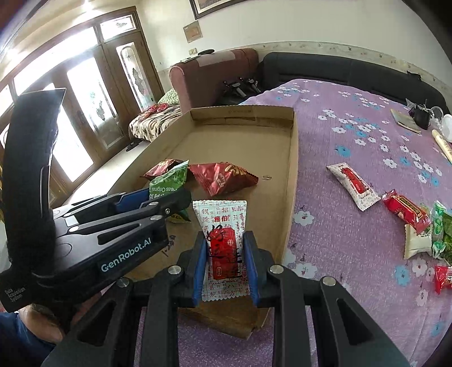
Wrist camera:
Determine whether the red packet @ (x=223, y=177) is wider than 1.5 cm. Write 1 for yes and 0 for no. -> 1
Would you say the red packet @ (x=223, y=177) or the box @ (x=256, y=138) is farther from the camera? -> box
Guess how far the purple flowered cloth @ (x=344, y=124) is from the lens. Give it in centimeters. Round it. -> 26
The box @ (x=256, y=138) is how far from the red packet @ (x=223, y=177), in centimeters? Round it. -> 14
